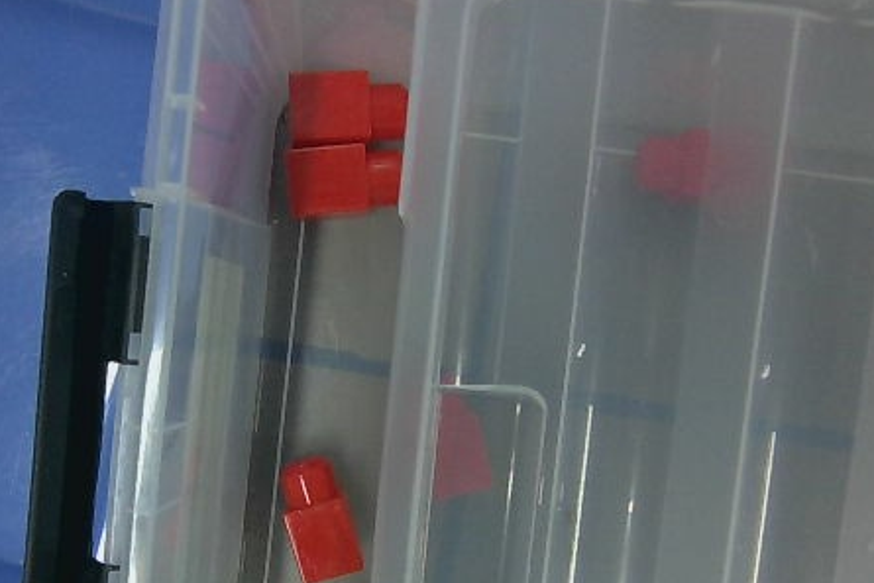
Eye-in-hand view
**Question:** Width of the small bright red plastic block at (323, 536) please. Round it.
**Answer:** around 3cm

